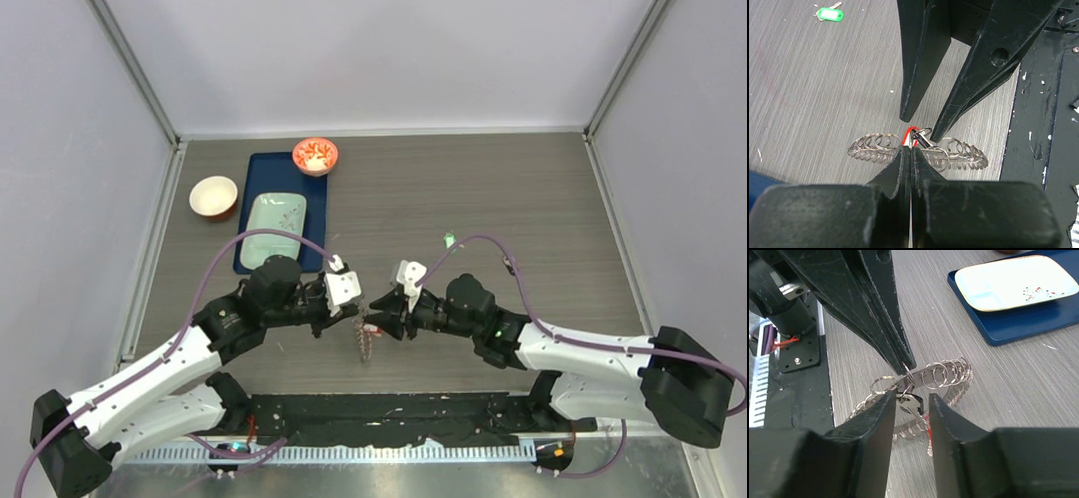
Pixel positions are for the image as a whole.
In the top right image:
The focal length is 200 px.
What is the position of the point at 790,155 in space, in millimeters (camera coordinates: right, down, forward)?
(-197, 48, 321)

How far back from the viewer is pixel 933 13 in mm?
108

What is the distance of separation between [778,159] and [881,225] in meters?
0.35

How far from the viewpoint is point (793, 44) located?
365mm

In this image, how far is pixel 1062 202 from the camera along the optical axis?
27.0cm

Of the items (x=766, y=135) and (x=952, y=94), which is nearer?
(x=952, y=94)

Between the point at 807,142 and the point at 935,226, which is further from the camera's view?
the point at 807,142

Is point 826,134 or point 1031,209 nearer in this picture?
point 1031,209

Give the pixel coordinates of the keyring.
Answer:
(870, 146)

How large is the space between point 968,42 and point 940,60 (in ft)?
0.08

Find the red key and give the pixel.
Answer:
[908, 134]

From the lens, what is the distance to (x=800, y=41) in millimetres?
365

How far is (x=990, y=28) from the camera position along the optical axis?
0.290 ft

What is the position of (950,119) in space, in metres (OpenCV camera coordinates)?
(0.024, -0.004, 0.133)

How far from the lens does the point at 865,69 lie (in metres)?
0.34

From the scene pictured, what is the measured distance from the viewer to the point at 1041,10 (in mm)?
72

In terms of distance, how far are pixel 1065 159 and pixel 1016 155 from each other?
0.214 feet

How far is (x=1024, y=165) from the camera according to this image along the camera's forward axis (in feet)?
0.94

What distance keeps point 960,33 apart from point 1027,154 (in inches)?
8.67
